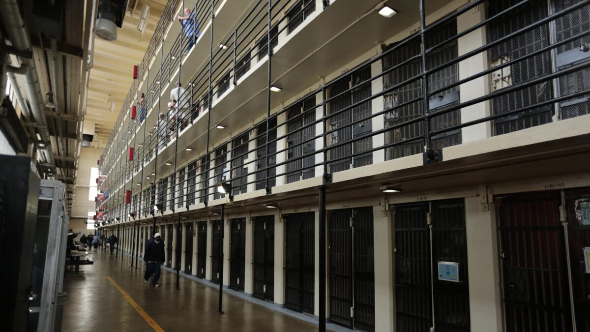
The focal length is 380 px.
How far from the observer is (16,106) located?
11.9 meters

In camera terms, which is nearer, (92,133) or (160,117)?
(160,117)

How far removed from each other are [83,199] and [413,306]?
49233mm

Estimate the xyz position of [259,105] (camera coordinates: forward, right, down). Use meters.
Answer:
(10.29, -0.96, -1.65)

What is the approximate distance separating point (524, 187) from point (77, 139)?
55.2 ft

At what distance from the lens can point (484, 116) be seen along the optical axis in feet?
16.1

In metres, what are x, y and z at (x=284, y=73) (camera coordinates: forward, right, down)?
(8.38, -0.22, -2.06)

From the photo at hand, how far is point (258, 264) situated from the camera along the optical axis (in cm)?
1045

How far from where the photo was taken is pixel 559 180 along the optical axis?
4297 millimetres

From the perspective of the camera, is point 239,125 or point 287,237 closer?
point 287,237

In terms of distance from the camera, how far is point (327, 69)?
790 centimetres

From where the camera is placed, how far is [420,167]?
4109 mm

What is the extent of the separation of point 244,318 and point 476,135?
230 inches

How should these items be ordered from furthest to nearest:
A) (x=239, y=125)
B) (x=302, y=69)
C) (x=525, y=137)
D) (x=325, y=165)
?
1. (x=239, y=125)
2. (x=302, y=69)
3. (x=325, y=165)
4. (x=525, y=137)

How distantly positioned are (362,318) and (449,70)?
14.6 ft

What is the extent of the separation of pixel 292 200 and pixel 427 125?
4567 mm

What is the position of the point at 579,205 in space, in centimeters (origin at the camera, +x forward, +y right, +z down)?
(421, 318, 44)

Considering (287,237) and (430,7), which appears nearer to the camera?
(430,7)

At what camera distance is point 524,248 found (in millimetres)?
4660

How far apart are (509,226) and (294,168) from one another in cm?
519

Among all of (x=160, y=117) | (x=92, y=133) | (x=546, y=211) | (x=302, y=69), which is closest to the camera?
(x=546, y=211)

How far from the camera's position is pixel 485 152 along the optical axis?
3400 mm

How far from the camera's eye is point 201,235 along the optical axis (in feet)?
48.9
